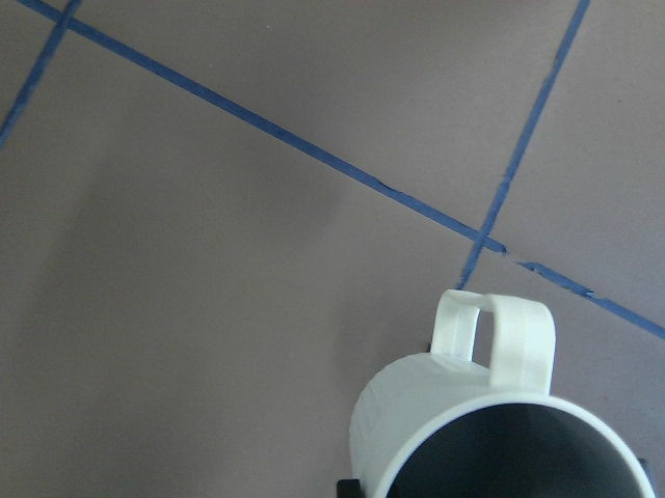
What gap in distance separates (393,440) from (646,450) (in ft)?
1.429

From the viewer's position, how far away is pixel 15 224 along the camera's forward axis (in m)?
0.390

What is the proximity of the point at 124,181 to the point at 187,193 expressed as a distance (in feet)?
0.170

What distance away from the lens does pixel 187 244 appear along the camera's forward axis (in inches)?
16.10

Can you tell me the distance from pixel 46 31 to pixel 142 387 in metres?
0.305

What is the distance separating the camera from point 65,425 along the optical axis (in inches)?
15.54

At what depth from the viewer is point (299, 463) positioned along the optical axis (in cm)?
42.1

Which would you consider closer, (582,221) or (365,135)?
(365,135)

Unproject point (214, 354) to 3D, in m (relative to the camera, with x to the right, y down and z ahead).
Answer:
(-0.101, 0.087, 0.412)

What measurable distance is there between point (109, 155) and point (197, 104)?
8.4 centimetres

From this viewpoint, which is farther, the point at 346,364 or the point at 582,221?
the point at 582,221

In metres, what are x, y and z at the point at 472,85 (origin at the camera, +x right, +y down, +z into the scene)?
(0.128, -0.154, 0.446)

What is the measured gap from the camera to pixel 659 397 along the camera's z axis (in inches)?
18.59

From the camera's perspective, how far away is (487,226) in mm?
448

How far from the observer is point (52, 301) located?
0.394 m

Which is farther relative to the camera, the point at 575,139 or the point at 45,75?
the point at 575,139

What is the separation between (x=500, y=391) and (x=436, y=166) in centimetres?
29.8

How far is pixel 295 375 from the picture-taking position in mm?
422

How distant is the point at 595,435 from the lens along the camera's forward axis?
19.2 centimetres

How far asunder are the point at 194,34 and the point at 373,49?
0.510 feet

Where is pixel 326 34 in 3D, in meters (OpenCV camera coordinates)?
(-0.005, -0.192, 0.427)
